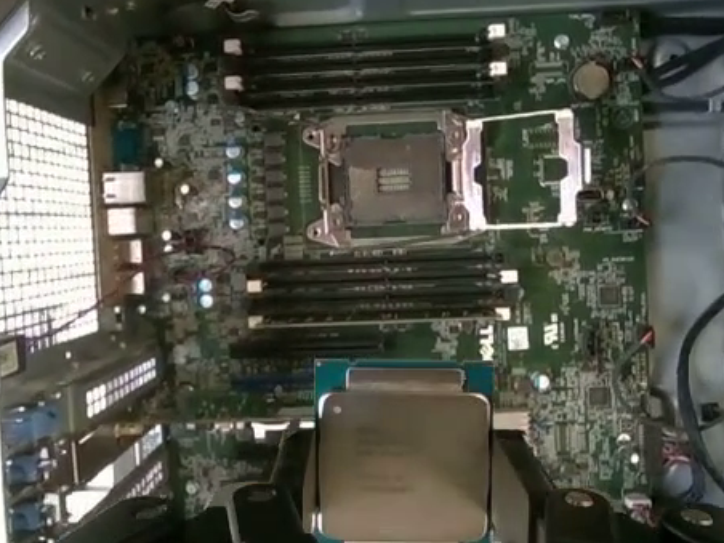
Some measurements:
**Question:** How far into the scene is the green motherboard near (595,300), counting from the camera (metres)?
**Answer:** 0.370 m.

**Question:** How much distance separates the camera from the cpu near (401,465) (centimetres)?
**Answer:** 16.1 cm.

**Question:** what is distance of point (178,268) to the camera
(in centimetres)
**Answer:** 37.3 cm.

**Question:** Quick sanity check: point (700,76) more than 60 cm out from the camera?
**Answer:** No.

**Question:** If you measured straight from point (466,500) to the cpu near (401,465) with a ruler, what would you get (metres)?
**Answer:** 0.019 m.

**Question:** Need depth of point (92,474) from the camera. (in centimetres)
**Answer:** 29.0 cm.

